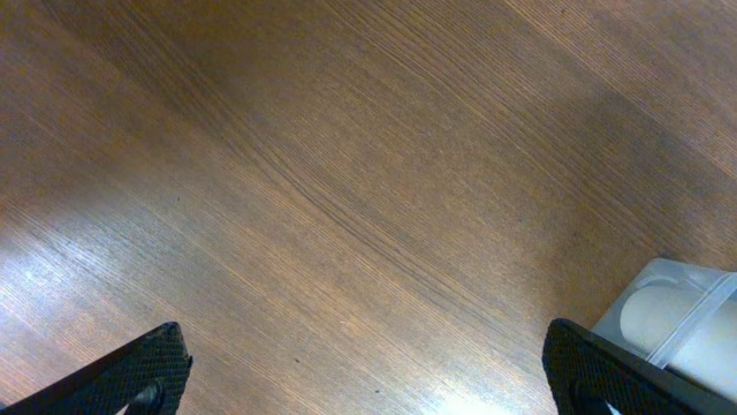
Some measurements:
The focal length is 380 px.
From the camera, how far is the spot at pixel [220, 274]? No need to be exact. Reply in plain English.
The spot at pixel [220, 274] sits 39 centimetres from the camera.
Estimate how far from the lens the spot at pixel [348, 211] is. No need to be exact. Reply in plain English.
From the viewpoint of this photo, the spot at pixel [348, 211] is 38 centimetres away.
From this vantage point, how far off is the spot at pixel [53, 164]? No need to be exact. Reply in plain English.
By my estimate, the spot at pixel [53, 164] is 38 centimetres from the camera.
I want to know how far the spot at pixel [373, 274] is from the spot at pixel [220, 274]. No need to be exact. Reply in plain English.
Straight-line distance, the spot at pixel [373, 274] to the spot at pixel [220, 274]: 16 centimetres.
